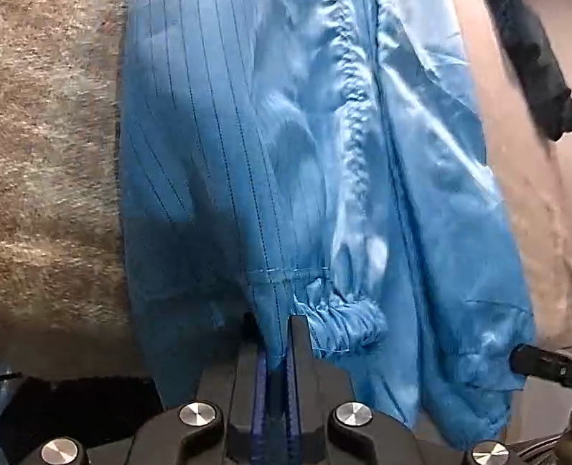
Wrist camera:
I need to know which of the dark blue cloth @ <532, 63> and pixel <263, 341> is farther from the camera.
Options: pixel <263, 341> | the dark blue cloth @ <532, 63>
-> the dark blue cloth @ <532, 63>
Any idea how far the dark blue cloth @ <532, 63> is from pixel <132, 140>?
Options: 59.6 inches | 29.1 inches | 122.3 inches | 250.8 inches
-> 29.1 inches
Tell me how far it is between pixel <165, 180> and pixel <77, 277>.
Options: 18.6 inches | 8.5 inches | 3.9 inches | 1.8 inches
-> 1.8 inches
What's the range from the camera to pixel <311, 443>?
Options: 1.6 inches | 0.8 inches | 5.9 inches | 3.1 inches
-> 3.1 inches
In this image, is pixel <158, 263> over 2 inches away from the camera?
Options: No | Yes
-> Yes
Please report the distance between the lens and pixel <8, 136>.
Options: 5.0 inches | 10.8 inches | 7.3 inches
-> 5.0 inches
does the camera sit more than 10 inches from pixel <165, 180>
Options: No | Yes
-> No
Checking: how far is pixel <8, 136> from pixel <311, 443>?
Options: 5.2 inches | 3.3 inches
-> 5.2 inches
